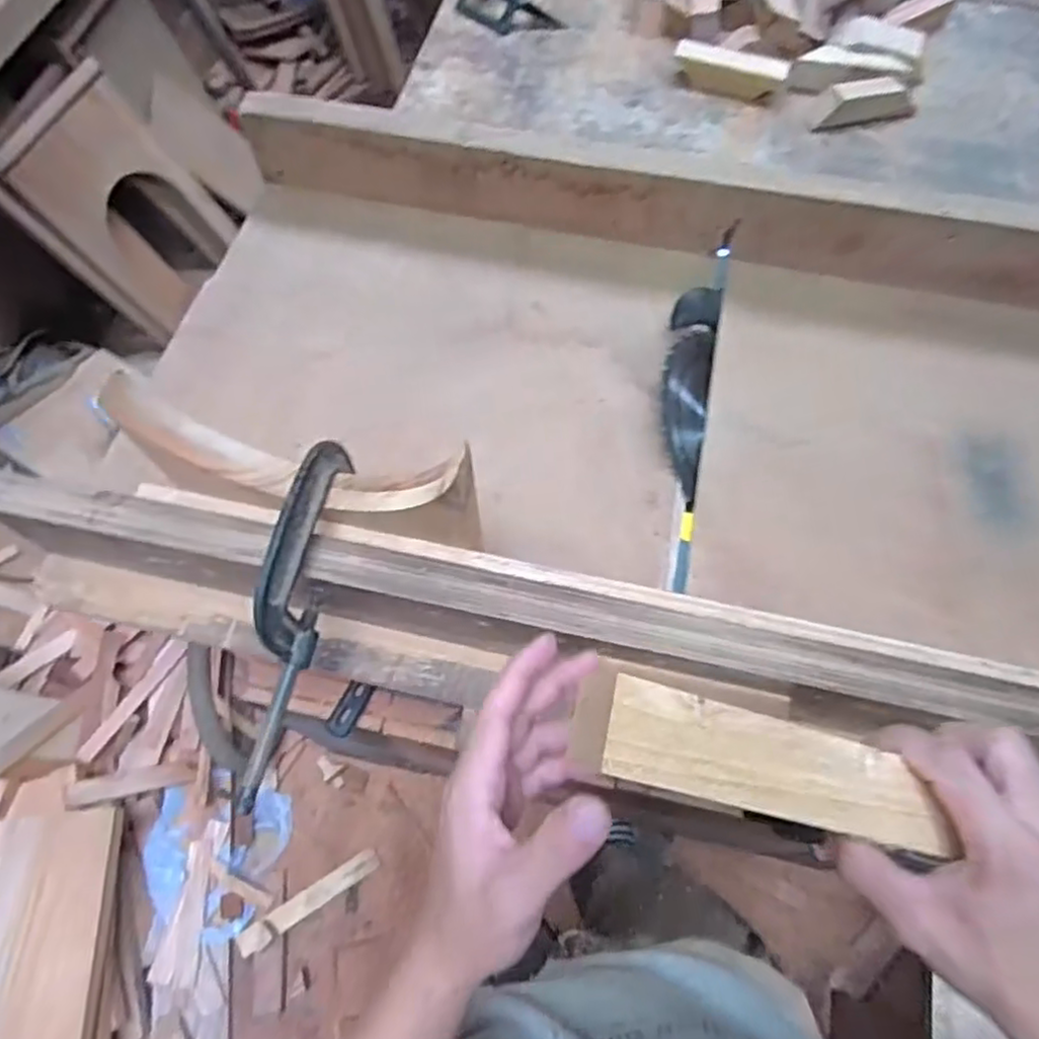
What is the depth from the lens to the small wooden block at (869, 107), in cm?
99.5
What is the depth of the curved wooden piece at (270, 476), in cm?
52.3
